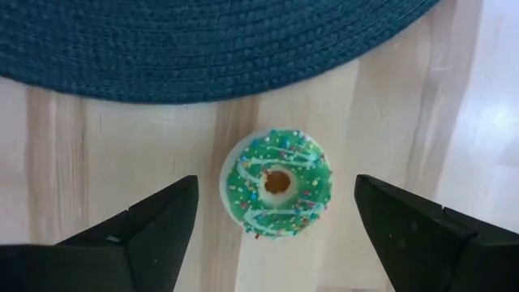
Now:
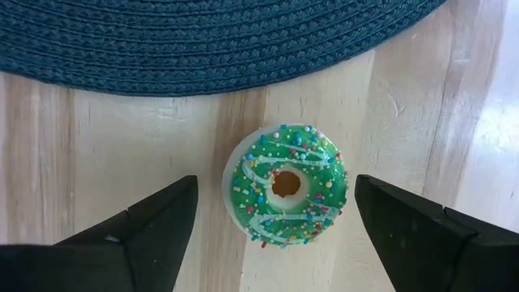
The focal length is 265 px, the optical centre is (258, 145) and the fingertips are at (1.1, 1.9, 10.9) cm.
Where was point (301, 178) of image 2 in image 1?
[291, 177]
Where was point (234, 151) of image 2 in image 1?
[230, 153]
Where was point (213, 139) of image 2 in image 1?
[212, 141]
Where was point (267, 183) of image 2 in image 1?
[259, 182]
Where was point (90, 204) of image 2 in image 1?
[103, 200]
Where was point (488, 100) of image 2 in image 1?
[464, 104]
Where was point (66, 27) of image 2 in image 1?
[80, 43]
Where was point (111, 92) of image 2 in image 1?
[120, 101]
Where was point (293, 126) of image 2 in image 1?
[282, 131]
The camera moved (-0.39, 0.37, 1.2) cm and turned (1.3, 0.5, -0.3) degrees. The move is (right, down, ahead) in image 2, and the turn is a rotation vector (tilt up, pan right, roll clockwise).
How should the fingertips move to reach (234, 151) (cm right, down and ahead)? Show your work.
Same point in image 1: (230, 153)
Lens distortion: small
Corrected for the turn = (230, 153) rotated by (-1.3, -0.5, 0.3) degrees = (228, 159)
Parallax in y = 159 - 151 = 8 px, too small to triangulate
Estimated depth ≈ 10.4 cm
Right of the camera = (x - centre x) × depth / focal length = (234 - 258) × 10.4 / 265 = -0.9 cm
Down from the camera = (y - centre y) × depth / focal length = (151 - 145) × 10.4 / 265 = 0.2 cm
Offset = (right, down, depth) - fingertips = (-0.9, 0.2, 10.4) - (1.1, 1.9, 10.9) = (-2.0, -1.7, -0.5) cm
Between the fingers? maybe
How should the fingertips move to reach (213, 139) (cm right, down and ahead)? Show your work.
Same point in image 1: (212, 141)
Lens distortion: small
Corrected for the turn = (212, 141) rotated by (-1.3, -0.5, 0.3) degrees = (210, 147)
Parallax in y = 147 - 139 = 8 px, too small to triangulate
Estimated depth ≈ 11.0 cm
Right of the camera = (x - centre x) × depth / focal length = (213 - 258) × 11.0 / 265 = -1.9 cm
Down from the camera = (y - centre y) × depth / focal length = (139 - 145) × 11.0 / 265 = -0.2 cm
Offset = (right, down, depth) - fingertips = (-1.9, -0.2, 11.0) - (1.1, 1.9, 10.9) = (-3.0, -2.1, 0.1) cm
Between the fingers? no
